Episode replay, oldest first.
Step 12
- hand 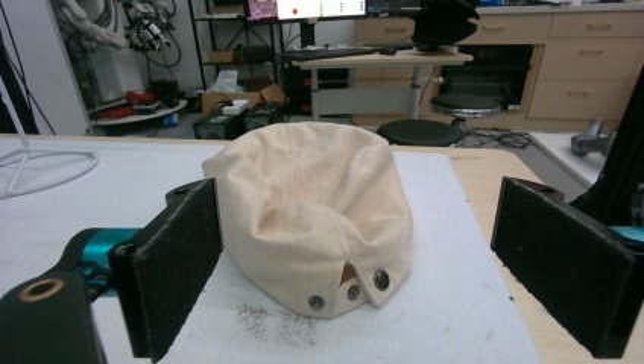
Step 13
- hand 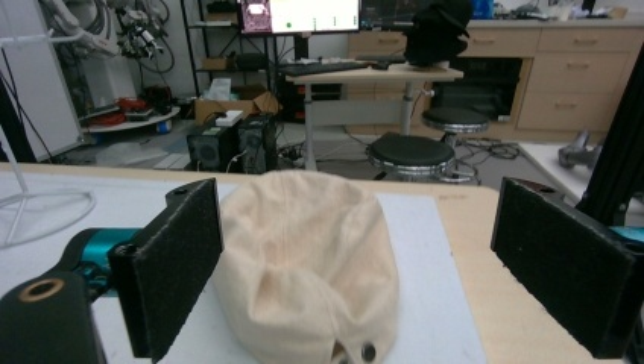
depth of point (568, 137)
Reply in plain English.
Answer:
It's about 255 centimeters away.
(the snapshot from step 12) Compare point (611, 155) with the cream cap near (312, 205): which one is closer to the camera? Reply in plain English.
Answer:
The cream cap near (312, 205) is nearer.
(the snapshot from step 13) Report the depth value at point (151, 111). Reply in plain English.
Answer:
Depth: 284 centimeters.
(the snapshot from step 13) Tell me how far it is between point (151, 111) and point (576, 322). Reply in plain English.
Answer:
Straight line: 322 centimeters.
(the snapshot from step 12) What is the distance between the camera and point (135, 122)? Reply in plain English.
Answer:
Somewhere near 295 centimeters.
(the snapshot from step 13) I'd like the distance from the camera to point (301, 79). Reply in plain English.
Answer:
144 centimeters or so.
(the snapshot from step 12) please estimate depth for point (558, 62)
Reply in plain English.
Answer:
I'd say 235 centimeters.
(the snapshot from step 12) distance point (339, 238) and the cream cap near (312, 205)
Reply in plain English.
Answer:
Around 4 centimeters, point to point.
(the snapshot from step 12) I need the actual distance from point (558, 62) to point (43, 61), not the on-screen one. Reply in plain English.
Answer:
About 345 centimeters, straight-line.
